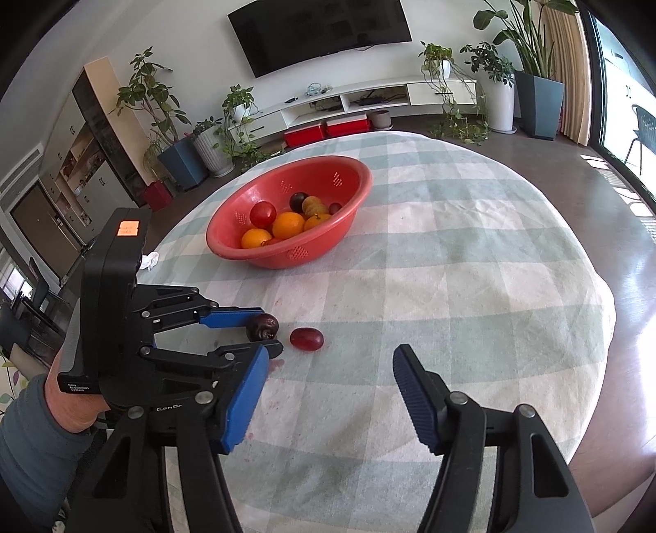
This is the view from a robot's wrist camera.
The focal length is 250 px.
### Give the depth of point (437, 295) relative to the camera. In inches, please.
That's 7.6 in.

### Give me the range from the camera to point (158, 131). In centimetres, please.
Point (158, 131) sits about 182.3 cm away.

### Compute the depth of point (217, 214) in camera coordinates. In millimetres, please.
It's about 285 mm away.

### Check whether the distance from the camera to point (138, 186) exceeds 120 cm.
yes

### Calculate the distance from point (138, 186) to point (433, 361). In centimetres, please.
approx 351.1 cm

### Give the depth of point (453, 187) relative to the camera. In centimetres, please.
Approximately 27.9 cm.

